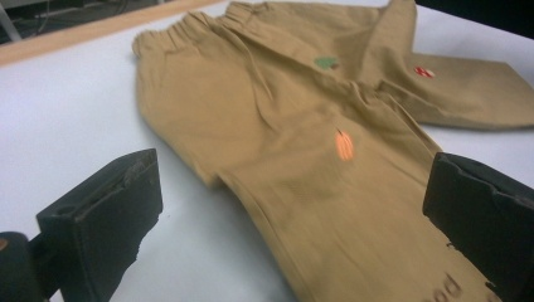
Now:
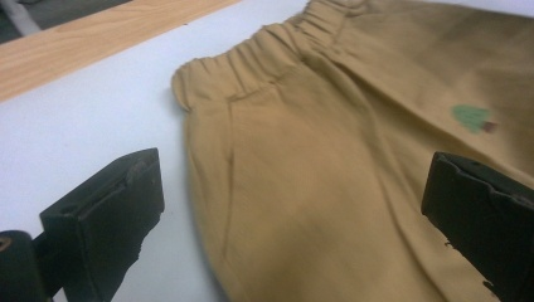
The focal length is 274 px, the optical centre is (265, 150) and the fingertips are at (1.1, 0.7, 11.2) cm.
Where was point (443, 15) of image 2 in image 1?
[315, 9]
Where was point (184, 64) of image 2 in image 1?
[139, 33]
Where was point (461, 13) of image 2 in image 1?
[326, 7]
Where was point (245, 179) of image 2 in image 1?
[171, 86]
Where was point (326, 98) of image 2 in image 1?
[226, 50]
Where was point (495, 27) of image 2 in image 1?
[346, 13]
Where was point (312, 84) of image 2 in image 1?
[217, 43]
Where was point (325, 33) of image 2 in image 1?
[238, 23]
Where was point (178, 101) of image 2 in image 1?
[134, 53]
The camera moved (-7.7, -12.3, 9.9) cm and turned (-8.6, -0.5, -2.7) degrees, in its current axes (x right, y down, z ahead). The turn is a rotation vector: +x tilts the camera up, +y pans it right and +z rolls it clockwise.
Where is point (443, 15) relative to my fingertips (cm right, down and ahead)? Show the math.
In image 1: (315, 9)
Lens distortion: small
Corrected for the turn = (315, 9) rotated by (8.6, 0.5, 2.7) degrees = (331, -45)
Disparity in x = 331 − 443 = -112 px
Pixels from centre = 331 − 265 = 66 px
Depth = (focal length × move right − pixels from centre × move ahead) ÷ disparity = (274 × (-7.7) − 66 × 9.9) ÷ (-112) = (-2109.8 − 653.4) ÷ (-112) = -2763.2 ÷ (-112) = 24.7 cm
Right of the camera ≈ 16.3 cm
Down from the camera ≈ -12.3 cm
Offset = (right, down, depth) − fingertips = (16.3, -12.3, 24.7) − (1.1, 0.7, 11.2) = (15.2, -13.0, 13.5) cm
Between the fingers? no
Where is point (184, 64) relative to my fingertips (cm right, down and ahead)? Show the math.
In image 1: (139, 33)
Lens distortion: small
Corrected for the turn = (139, 33) rotated by (8.6, 0.5, 2.7) degrees = (139, -25)
Disparity in y = -25 − 64 = -89 px
Pixels from centre = -25 − 150 = -175 px
Depth = (focal length × move down − pixels from centre × move ahead) ÷ disparity = (274 × (-12.3) − (-175) × 9.9) ÷ (-89) = (-3370.2 − (-1732.5)) ÷ (-89) = -1637.7 ÷ (-89) = 18.4 cm
Right of the camera = (x − centre x) × depth ÷ focal length = (184 − 265) × 18.4 ÷ 274 = -5.4 cm
Down from the camera = (y − centre y) × depth ÷ focal length = (64 − 150) × 18.4 ÷ 274 = -5.8 cm
Offset = (right, down, depth) − fingertips = (-5.4, -5.8, 18.4) − (1.1, 0.7, 11.2) = (-6.5, -6.5, 7.2) cm
Between the fingers? no
